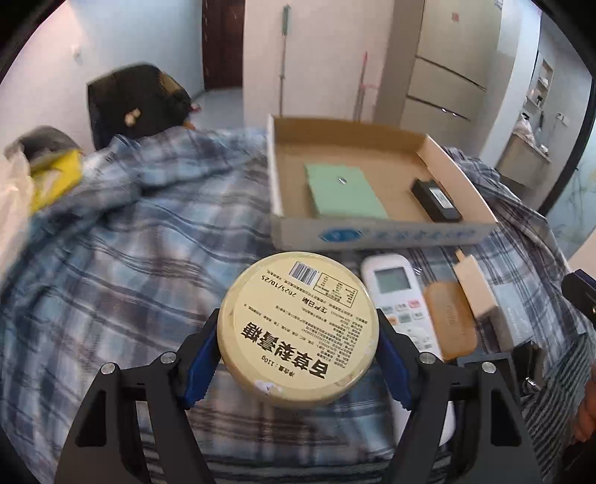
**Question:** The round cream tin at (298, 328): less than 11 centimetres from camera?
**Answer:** Yes

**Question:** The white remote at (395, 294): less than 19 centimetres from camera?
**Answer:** Yes

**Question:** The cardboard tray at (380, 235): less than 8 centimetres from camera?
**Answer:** No

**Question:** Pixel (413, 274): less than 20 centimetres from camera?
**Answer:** Yes

